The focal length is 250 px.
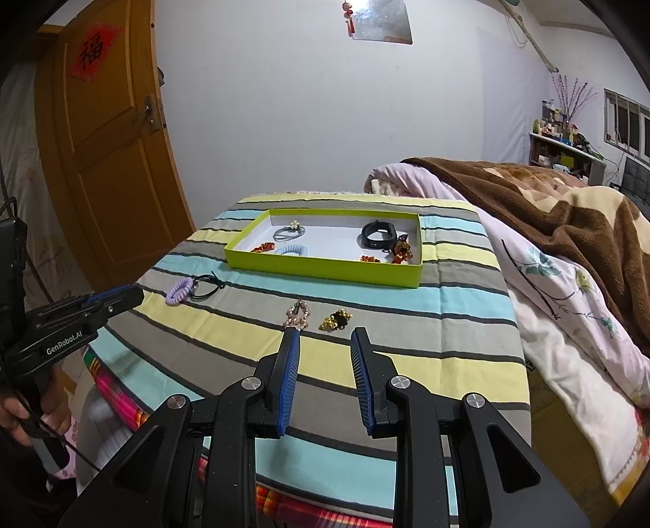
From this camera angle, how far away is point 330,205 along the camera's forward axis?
0.524 metres

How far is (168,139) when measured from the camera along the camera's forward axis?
0.840m

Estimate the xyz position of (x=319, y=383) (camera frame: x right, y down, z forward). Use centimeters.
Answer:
(-0.3, 9.8, 20.7)

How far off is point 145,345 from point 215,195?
1.310m

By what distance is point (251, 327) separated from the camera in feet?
0.889

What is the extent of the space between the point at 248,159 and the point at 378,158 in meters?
0.785

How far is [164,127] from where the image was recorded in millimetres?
800

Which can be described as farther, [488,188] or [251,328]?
[488,188]

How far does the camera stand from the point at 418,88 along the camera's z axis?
116.0 centimetres

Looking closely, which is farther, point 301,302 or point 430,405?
point 301,302

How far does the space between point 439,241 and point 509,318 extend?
175mm

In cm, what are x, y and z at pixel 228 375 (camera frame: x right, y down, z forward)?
(-9.3, 10.1, 21.8)

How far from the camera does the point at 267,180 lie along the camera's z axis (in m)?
1.368

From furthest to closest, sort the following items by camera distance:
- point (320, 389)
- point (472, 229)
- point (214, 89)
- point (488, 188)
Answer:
point (214, 89) → point (488, 188) → point (472, 229) → point (320, 389)

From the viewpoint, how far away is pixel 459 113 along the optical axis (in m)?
1.277

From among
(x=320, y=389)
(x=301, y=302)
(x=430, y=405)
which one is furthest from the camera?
(x=301, y=302)

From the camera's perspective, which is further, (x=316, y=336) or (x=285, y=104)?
(x=285, y=104)

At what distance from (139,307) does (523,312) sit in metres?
0.669

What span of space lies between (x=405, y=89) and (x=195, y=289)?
156.4cm

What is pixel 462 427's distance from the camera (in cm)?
5.9

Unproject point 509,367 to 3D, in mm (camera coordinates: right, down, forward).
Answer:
(179, 92, 179)

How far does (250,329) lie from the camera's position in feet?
0.882

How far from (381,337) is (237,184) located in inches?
54.08
